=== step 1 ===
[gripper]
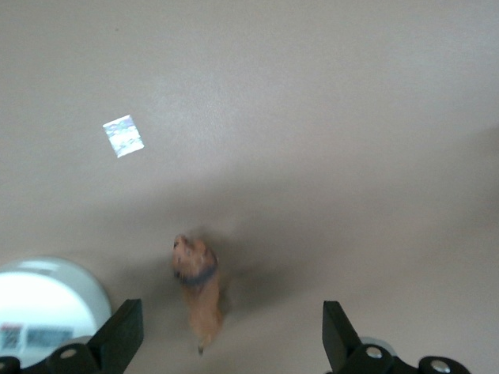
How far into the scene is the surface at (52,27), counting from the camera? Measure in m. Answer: 0.246 meters
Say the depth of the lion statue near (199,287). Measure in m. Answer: 0.225 meters
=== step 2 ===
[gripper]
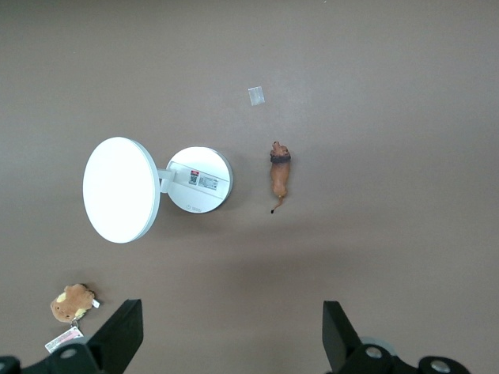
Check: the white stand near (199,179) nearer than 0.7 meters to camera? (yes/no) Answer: yes
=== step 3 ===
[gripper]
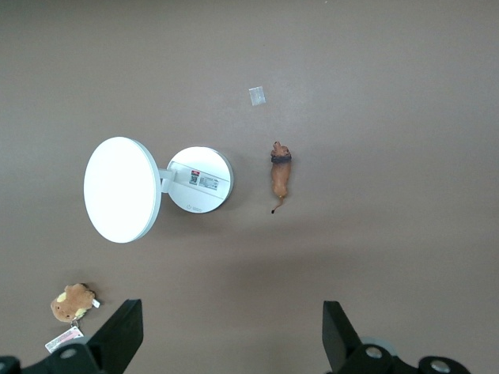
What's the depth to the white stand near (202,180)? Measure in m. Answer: 0.545 meters
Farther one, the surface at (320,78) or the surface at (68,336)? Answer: the surface at (68,336)
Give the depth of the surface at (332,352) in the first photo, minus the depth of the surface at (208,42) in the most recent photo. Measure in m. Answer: -0.416 meters
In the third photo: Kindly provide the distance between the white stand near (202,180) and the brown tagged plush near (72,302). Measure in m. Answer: 0.361 meters
